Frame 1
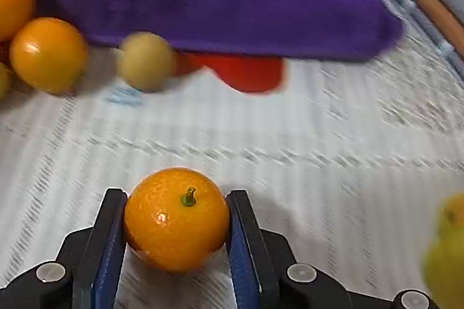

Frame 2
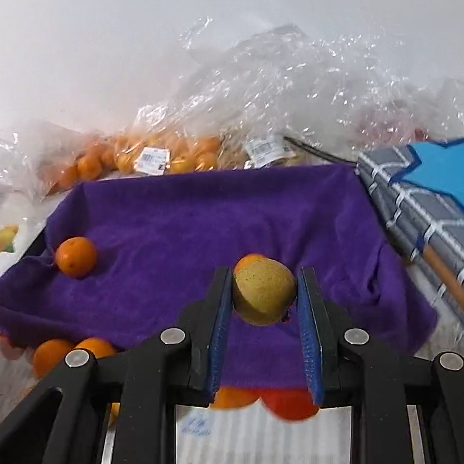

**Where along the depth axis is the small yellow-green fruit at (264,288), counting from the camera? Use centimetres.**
10.7 cm

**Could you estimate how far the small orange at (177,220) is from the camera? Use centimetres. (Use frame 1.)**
9.8 cm

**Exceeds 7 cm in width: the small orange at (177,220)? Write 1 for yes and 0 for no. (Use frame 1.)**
0

